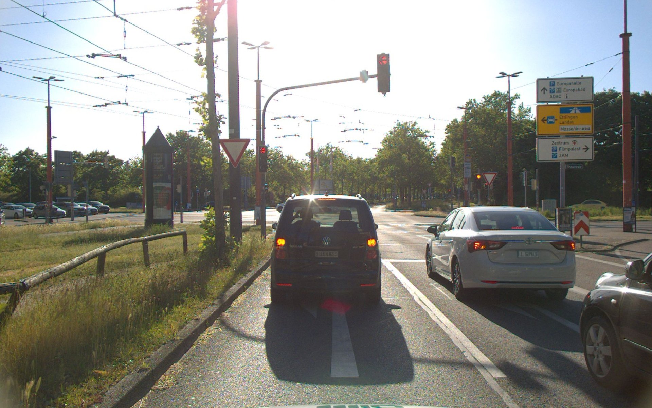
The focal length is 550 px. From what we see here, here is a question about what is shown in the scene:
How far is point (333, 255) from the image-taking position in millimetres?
8043

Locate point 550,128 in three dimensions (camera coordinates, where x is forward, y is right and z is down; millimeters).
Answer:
(22416, 8951, -2825)

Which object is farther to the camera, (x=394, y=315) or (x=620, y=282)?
(x=394, y=315)

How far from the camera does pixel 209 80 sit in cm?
1225

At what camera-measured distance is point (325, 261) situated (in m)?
7.85

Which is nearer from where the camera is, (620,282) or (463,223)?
(620,282)

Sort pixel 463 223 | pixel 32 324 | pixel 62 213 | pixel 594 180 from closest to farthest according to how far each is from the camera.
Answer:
pixel 32 324, pixel 463 223, pixel 62 213, pixel 594 180

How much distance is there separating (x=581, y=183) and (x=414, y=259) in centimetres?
6364

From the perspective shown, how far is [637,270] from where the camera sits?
4.21 m

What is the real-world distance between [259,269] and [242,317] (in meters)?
4.16

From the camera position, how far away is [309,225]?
9.67 meters

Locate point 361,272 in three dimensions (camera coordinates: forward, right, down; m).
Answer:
(7.95, 0.44, 0.99)

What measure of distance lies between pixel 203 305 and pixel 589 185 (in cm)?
7230

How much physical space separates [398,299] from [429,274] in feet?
11.2

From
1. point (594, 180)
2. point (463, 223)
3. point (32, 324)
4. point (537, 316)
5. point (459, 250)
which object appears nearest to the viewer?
point (32, 324)

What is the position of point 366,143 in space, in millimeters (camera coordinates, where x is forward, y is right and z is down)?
(38834, 2506, -3836)

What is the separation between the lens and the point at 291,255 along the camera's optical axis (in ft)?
26.3

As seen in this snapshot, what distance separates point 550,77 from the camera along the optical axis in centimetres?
2254

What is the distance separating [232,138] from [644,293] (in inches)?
458

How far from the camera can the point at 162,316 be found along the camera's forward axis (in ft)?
21.0

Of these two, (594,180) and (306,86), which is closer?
(306,86)

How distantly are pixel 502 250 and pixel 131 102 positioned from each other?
17651 millimetres

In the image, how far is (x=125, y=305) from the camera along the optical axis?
6.57 metres
